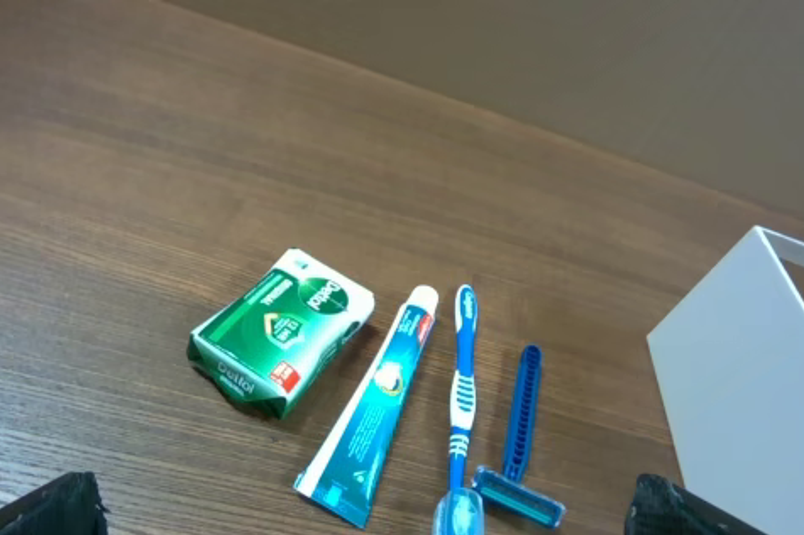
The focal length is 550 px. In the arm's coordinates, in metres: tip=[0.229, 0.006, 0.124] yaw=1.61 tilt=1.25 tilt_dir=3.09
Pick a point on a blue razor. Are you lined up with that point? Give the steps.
Blue razor: at (518, 447)
Where the gripper would land, going straight down: below the picture
Offset right in the picture ≈ 0.117 m
Offset up in the picture ≈ 0.102 m
Picture right, in the arm's axes = (cos(yaw), sin(yaw)) = (cos(1.61), sin(1.61)) = (-0.039, 0.999)
Picture up, in the arm's axes = (-sin(yaw), cos(yaw)) = (-0.999, -0.039)
Move = offset right × picture right + offset up × picture up = 0.117 × (-0.039, 0.999) + 0.102 × (-0.999, -0.039) = (-0.106, 0.113) m
Goal = tip + move = (0.229, 0.006) + (-0.106, 0.113) = (0.123, 0.119) m
Length of the move = √((-0.106)² + 0.113²) = 0.155 m
Lined up (within 0.02 m)? 0.155 ≥ 0.02, so no
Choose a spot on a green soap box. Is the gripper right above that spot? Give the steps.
Green soap box: at (283, 330)
Where the gripper would land, going straight down: below the picture
Offset right in the picture ≈ -0.010 m
Offset up in the picture ≈ 0.130 m
Picture right, in the arm's axes = (cos(yaw), sin(yaw)) = (cos(1.61), sin(1.61)) = (-0.039, 0.999)
Picture up, in the arm's axes = (-sin(yaw), cos(yaw)) = (-0.999, -0.039)
Move = offset right × picture right + offset up × picture up = -0.010 × (-0.039, 0.999) + 0.130 × (-0.999, -0.039) = (-0.129, -0.015) m
Goal = tip + move = (0.229, 0.006) + (-0.129, -0.015) = (0.100, -0.009) m
Length of the move = √((-0.129)² + (-0.015)²) = 0.130 m
Lined up (within 0.02 m)? 0.130 ≥ 0.02, so no
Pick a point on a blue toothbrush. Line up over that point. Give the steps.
Blue toothbrush: at (462, 430)
Where the gripper would land, going straight down: below the picture
Offset right in the picture ≈ 0.085 m
Offset up in the picture ≈ 0.105 m
Picture right, in the arm's axes = (cos(yaw), sin(yaw)) = (cos(1.61), sin(1.61)) = (-0.039, 0.999)
Picture up, in the arm's axes = (-sin(yaw), cos(yaw)) = (-0.999, -0.039)
Move = offset right × picture right + offset up × picture up = 0.085 × (-0.039, 0.999) + 0.105 × (-0.999, -0.039) = (-0.108, 0.081) m
Goal = tip + move = (0.229, 0.006) + (-0.108, 0.081) = (0.121, 0.087) m
Length of the move = √((-0.108)² + 0.081²) = 0.135 m
Lined up before moving (within 0.02 m)? 0.135 ≥ 0.02, so no
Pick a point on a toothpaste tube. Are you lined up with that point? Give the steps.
Toothpaste tube: at (374, 407)
Where the gripper would land, going straight down: below the picture
Offset right in the picture ≈ 0.039 m
Offset up in the picture ≈ 0.108 m
Picture right, in the arm's axes = (cos(yaw), sin(yaw)) = (cos(1.61), sin(1.61)) = (-0.039, 0.999)
Picture up, in the arm's axes = (-sin(yaw), cos(yaw)) = (-0.999, -0.039)
Move = offset right × picture right + offset up × picture up = 0.039 × (-0.039, 0.999) + 0.108 × (-0.999, -0.039) = (-0.109, 0.035) m
Goal = tip + move = (0.229, 0.006) + (-0.109, 0.035) = (0.120, 0.041) m
Length of the move = √((-0.109)² + 0.035²) = 0.114 m
Lined up (within 0.02 m)? 0.114 ≥ 0.02, so no
